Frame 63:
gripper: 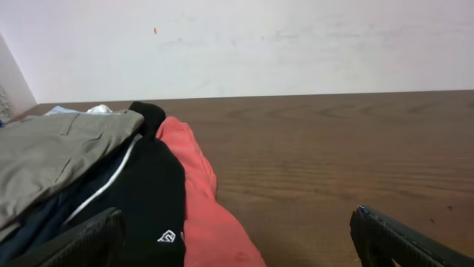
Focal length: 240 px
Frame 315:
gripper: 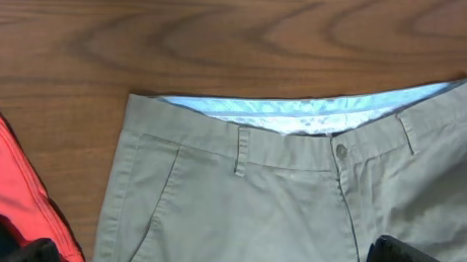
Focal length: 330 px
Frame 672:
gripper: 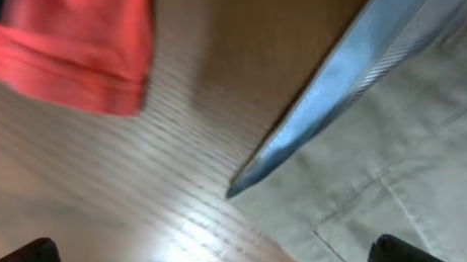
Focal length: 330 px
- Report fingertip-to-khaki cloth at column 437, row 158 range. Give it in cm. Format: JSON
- {"answer_cm": 13.0}
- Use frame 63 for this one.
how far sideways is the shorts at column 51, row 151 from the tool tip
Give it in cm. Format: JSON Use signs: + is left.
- {"left_cm": 26.9}
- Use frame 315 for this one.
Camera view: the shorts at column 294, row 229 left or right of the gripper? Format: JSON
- {"answer": "right"}
